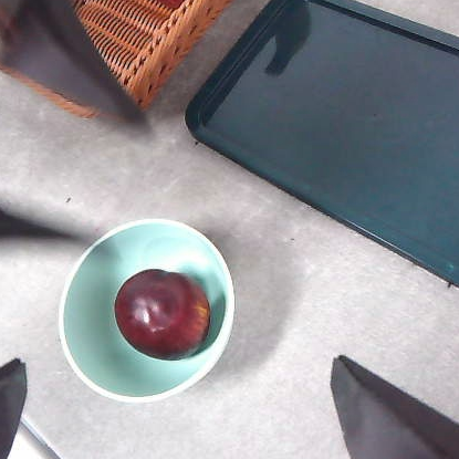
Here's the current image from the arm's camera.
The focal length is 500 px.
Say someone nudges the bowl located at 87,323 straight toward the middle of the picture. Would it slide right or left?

right

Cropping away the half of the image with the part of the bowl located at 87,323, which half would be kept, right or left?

right

